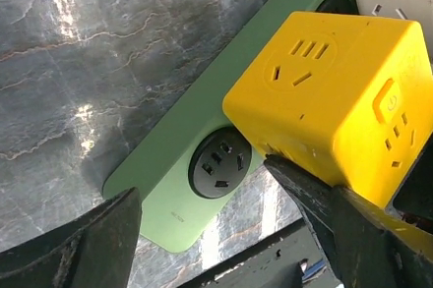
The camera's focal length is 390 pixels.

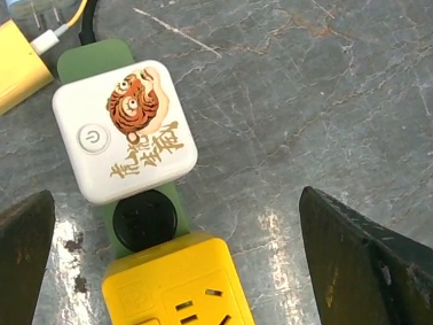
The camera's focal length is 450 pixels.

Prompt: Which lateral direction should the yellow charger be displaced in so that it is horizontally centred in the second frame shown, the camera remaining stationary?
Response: right

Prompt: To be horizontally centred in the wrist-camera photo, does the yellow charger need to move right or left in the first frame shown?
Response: left

